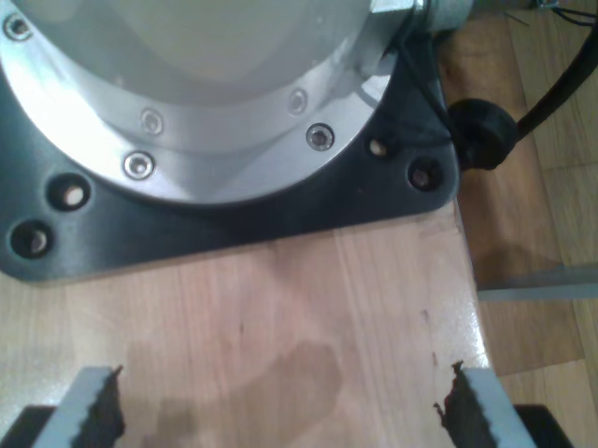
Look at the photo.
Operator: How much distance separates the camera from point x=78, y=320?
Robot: roughly 6.8in
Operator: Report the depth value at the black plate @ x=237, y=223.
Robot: roughly 6.4in
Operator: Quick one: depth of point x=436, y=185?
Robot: roughly 7.4in
